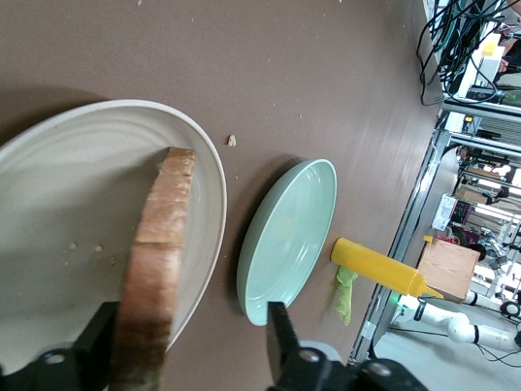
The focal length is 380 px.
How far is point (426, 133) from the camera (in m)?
1.135
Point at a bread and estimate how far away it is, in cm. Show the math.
Position in the image: (159, 279)
Edges: (126, 273), (178, 283)
Apparent span = √((178 − 126)² + (283 − 273)²) = 53 px
Actual span ≈ 2.0 cm
Distance = focal length × actual span ÷ apparent span = 380 × 2.0 ÷ 53 = 14.3 cm
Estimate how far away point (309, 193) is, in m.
0.451
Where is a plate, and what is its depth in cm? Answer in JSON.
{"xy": [31, 231], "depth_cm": 18.1}
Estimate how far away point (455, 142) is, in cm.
177.3
